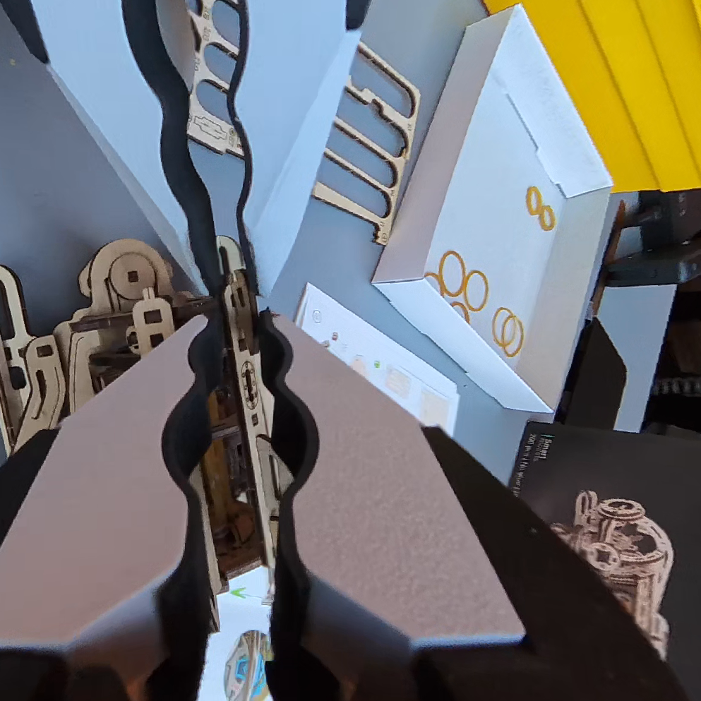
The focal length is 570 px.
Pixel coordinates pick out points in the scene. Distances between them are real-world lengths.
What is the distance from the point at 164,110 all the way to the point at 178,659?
0.604ft

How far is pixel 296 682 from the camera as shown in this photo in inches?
9.47

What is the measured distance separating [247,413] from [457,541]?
7.8 cm

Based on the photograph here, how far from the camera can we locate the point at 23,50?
178 millimetres

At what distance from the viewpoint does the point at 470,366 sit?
375 mm

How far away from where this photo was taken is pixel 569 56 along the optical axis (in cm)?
40.5

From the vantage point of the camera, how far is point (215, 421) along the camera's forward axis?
152 mm

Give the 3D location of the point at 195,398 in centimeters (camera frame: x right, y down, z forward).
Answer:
(-2.9, 0.9, 10.0)

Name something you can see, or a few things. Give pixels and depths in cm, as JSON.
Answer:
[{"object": "cut-out wooden sheet", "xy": [371, 139], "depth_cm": 31.2}]

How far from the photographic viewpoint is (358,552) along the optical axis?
0.245ft

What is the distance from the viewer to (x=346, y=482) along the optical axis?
8.6 centimetres

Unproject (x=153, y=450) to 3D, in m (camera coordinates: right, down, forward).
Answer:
(-0.032, 0.016, 0.086)

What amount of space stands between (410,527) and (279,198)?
0.259ft

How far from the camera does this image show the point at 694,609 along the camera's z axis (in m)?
0.34
